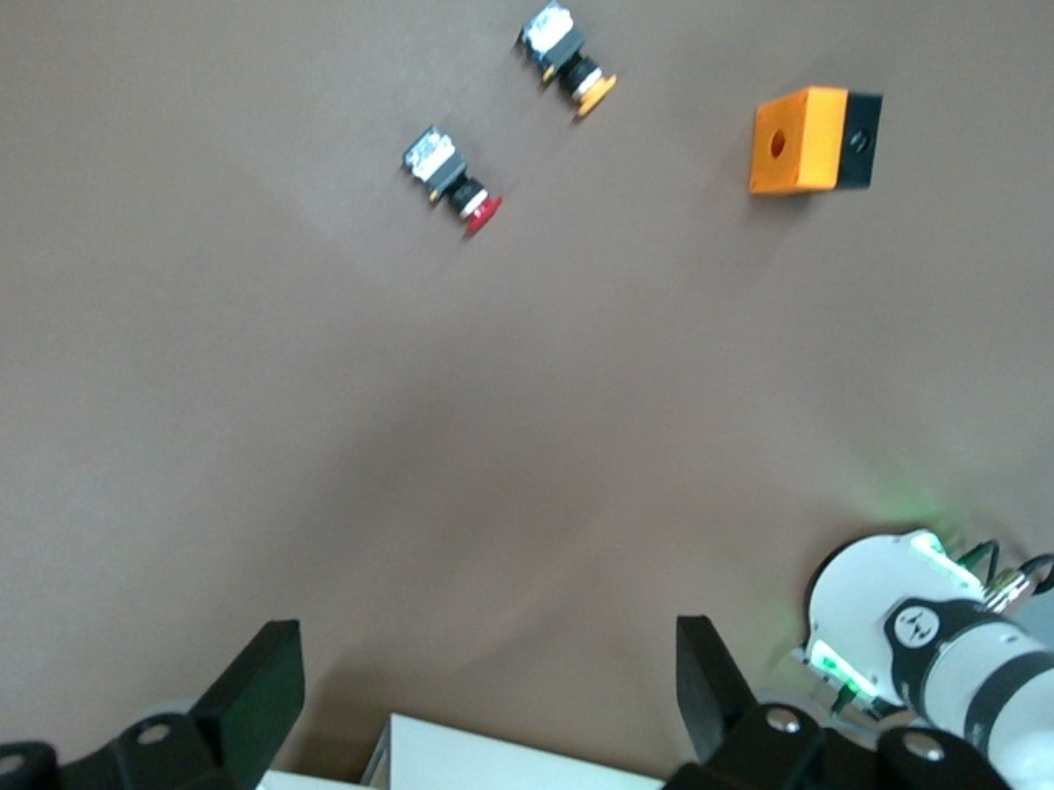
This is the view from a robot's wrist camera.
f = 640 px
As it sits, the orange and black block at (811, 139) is 7.5 centimetres tall.
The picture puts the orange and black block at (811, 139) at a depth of 48.5 centimetres.
